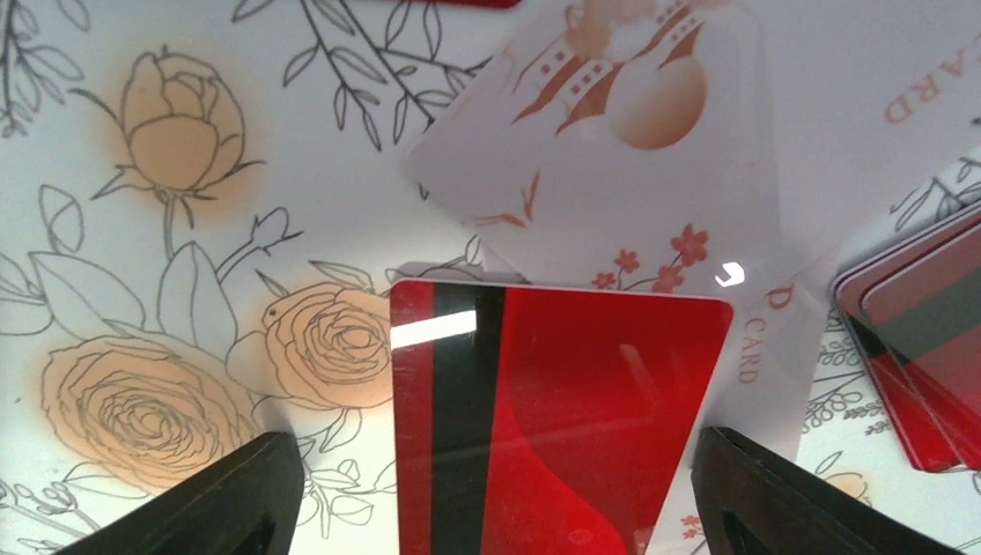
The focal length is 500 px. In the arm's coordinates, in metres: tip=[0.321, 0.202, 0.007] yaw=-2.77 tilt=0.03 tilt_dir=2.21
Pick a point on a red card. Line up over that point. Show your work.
Red card: at (550, 396)
Spot straight below the gripper: (502, 458)
Gap right in the image ≈ 0.008 m
Gap up in the image ≈ 0.015 m
Image right, in the arm's axes = (cos(yaw), sin(yaw)) = (cos(-2.77), sin(-2.77)) = (-0.932, -0.363)
Image up, in the arm's axes = (-sin(yaw), cos(yaw)) = (0.363, -0.932)
Move = gap right × image right + gap up × image up = 0.008 × (-0.932, -0.363) + 0.015 × (0.363, -0.932) = (-0.002, -0.017) m
New position = tip + move = (0.321, 0.202) + (-0.002, -0.017) = (0.319, 0.185) m
Length of the move = √((-0.002)² + (-0.017)²) = 0.017 m
Lined up already (within 0.02 m)? 0.017 < 0.02, so yes
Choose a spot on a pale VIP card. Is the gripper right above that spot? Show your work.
Pale VIP card: at (600, 153)
Spot straight below the gripper: (502, 458)
Gap right in the image ≈ 0.014 m
Gap up in the image ≈ 0.058 m
Image right, in the arm's axes = (cos(yaw), sin(yaw)) = (cos(-2.77), sin(-2.77)) = (-0.932, -0.363)
Image up, in the arm's axes = (-sin(yaw), cos(yaw)) = (0.363, -0.932)
Move = gap right × image right + gap up × image up = 0.014 × (-0.932, -0.363) + 0.058 × (0.363, -0.932) = (0.008, -0.059) m
New position = tip + move = (0.321, 0.202) + (0.008, -0.059) = (0.329, 0.143) m
Length of the move = √(0.008² + (-0.059)²) = 0.060 m
Lined up (within 0.02 m)? 0.060 ≥ 0.02, so no
